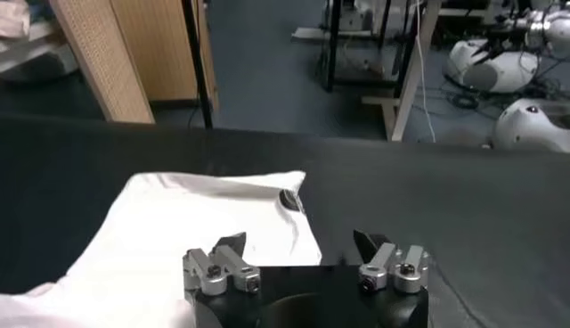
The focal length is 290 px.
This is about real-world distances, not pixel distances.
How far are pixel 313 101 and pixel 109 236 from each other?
194.0cm

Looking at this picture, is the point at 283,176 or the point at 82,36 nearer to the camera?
the point at 283,176

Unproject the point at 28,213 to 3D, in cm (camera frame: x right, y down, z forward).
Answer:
(-23.9, 4.1, 26.9)

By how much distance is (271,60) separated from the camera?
2.630 meters

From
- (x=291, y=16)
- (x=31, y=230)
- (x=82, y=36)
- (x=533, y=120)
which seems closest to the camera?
(x=31, y=230)

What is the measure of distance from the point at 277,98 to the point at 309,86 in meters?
0.297

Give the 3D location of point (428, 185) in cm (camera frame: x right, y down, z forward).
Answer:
(14.3, 1.7, 29.3)

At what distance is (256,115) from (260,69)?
727 millimetres

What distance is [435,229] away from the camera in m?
0.253

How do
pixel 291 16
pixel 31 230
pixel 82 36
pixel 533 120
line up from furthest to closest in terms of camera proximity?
1. pixel 291 16
2. pixel 533 120
3. pixel 82 36
4. pixel 31 230

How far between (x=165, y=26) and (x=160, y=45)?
0.109 m

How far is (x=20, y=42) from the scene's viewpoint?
2.228 ft

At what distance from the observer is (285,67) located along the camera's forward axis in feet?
8.296

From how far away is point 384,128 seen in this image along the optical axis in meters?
1.803

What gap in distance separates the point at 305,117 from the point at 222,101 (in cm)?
62.3

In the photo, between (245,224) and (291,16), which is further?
(291,16)

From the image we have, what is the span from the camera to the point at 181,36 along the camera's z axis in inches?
62.72

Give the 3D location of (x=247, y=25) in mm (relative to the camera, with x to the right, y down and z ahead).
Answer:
(-462, -1677, 3424)

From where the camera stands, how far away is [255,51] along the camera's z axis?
279.7 centimetres

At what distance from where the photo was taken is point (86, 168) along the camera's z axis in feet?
1.035

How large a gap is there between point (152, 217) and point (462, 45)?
259.3 centimetres

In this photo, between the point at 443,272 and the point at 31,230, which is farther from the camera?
the point at 31,230

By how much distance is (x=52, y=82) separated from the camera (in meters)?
2.172
